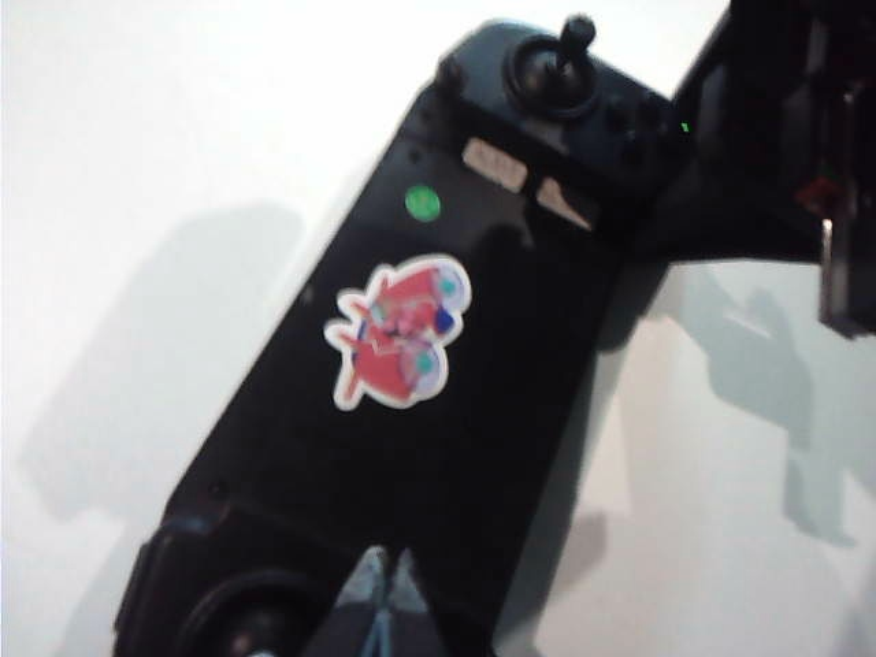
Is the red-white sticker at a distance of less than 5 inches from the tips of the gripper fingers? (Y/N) Y
